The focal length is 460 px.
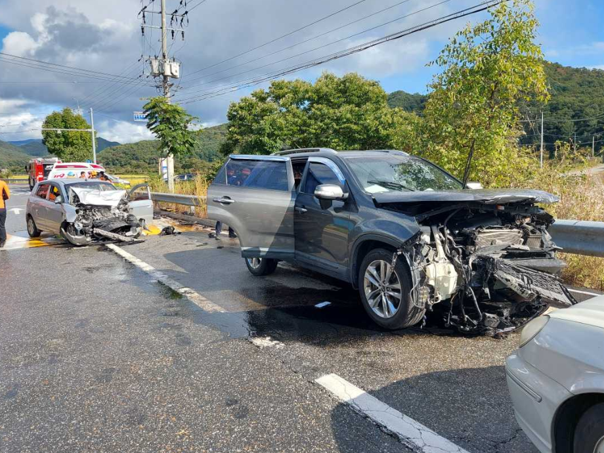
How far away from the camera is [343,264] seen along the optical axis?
5.32m

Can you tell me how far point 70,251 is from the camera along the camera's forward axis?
33.1 feet

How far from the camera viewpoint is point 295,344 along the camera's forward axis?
4.44m

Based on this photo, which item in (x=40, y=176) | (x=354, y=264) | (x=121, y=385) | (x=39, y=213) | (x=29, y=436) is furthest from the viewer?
(x=40, y=176)

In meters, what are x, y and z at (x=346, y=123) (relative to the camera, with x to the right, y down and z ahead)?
(3.37, -7.87, 34.92)

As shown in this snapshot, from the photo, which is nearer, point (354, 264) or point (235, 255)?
point (354, 264)

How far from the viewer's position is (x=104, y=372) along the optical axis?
12.6 feet

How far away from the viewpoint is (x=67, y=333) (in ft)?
15.9

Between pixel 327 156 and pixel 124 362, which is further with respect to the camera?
pixel 327 156

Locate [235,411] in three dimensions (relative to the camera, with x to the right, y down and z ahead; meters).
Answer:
(-0.46, 1.28, 3.18)

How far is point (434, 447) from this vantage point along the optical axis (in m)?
2.73

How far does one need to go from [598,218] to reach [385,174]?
382cm

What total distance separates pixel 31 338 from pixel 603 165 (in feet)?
28.2

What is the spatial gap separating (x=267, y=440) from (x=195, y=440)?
45 cm

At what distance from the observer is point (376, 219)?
4.81 metres

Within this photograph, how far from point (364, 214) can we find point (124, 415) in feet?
9.88

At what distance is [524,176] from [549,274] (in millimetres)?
4595

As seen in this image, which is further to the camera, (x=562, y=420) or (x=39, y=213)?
(x=39, y=213)

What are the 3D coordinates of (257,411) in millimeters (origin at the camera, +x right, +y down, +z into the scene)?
(-306, 1280, 3173)

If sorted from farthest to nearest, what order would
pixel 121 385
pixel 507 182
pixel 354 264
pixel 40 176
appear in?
pixel 40 176 > pixel 507 182 > pixel 354 264 > pixel 121 385

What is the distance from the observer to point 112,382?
367 cm

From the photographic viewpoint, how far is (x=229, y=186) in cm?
712

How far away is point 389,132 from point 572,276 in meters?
28.7
